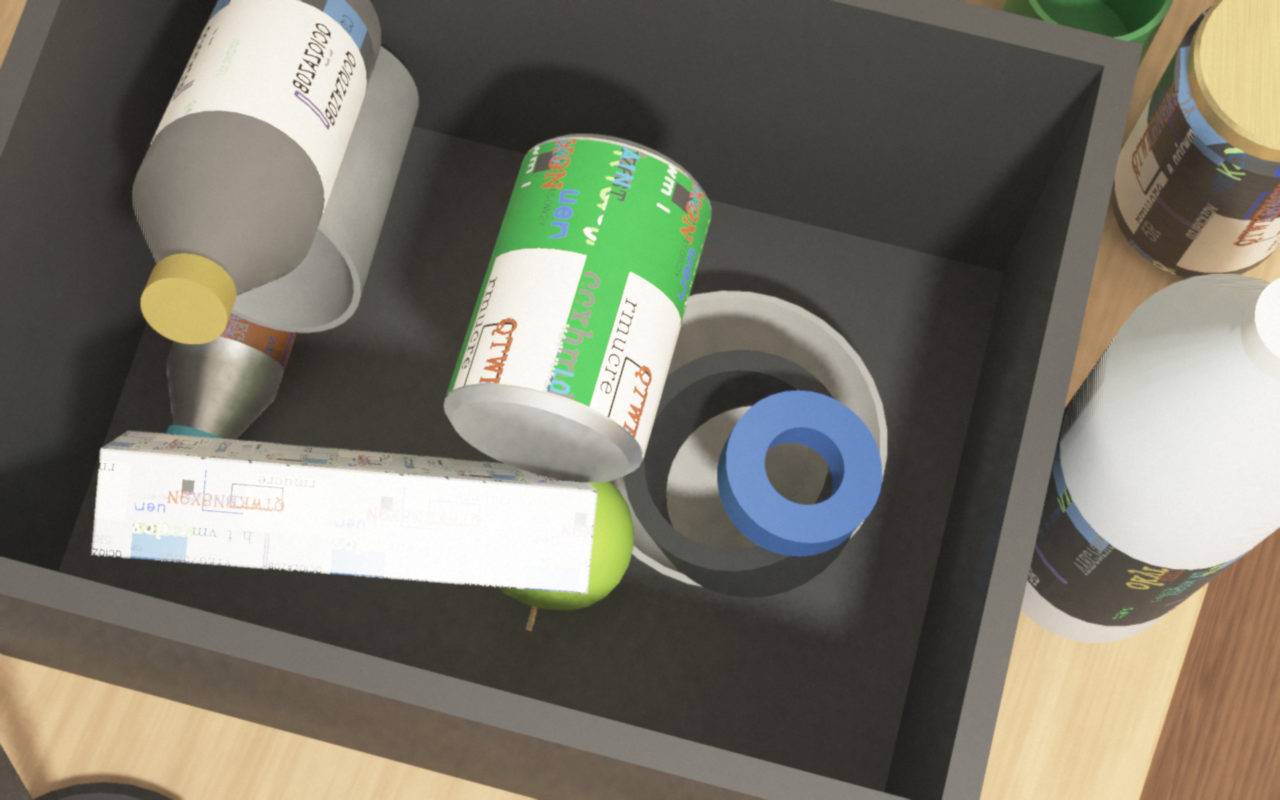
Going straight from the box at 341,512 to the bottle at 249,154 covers 130 mm.
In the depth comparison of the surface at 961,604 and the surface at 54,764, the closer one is the surface at 961,604.
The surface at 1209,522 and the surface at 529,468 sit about 244 mm from each other.
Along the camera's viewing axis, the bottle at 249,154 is 732 mm out.
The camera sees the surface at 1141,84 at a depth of 999 mm.
